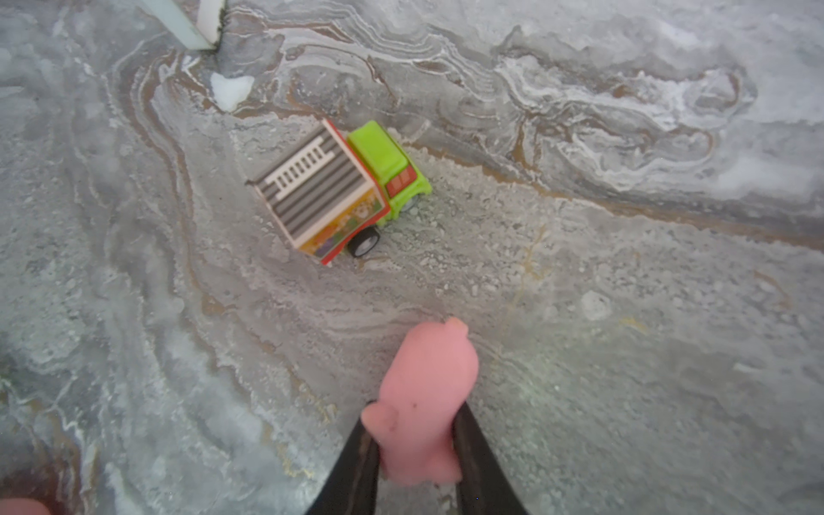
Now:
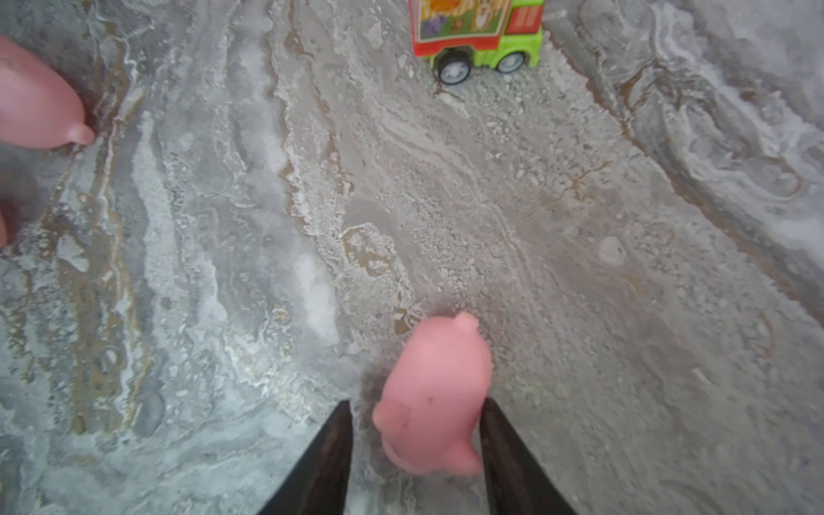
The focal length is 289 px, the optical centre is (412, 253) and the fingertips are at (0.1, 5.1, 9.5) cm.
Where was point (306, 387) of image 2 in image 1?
out of view
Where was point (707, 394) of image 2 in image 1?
[761, 382]
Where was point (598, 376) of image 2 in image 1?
[657, 434]
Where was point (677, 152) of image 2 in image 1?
[594, 179]
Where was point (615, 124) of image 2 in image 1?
[528, 189]
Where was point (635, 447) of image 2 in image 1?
[734, 482]
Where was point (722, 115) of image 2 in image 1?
[610, 121]
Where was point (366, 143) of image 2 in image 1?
[325, 355]
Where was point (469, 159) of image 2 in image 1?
[423, 307]
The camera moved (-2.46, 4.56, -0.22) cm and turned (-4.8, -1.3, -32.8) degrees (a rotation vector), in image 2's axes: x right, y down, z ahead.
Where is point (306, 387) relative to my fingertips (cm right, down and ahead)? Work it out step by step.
Match in image 1: out of view, so can't triangulate
Depth by eye ~ 10.7 cm
Right of the camera ~ -3.9 cm
Down from the camera ~ 4.6 cm
Offset = (right, down, depth) - fingertips = (-3.9, 4.6, 10.7) - (0.1, 5.1, 9.5) = (-4.0, -0.5, 1.2) cm
Between the fingers? maybe
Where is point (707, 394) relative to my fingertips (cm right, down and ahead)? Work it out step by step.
Match in image 1: (761, 382)
Lens distortion: small
Corrected for the turn = (761, 382) rotated by (4.8, 1.3, 32.8) degrees = (640, 519)
Shift in y = 519 - 394 = 125 px
Pixels from centre = 519 - 253 = 266 px
Depth = (focal length * move down - pixels from centre * move ahead) / shift = (289 * 4.56 - 266 * (-0.22)) / 125 = (1317.84 - (-58.52)) / 125 = 1376.36 / 125 = 11.0 cm
Right of the camera ~ 11.2 cm
Down from the camera ~ 5.0 cm
Offset = (right, down, depth) - fingertips = (11.2, 5.0, 11.0) - (0.1, 5.1, 9.5) = (11.1, -0.1, 1.5) cm
Between the fingers? no
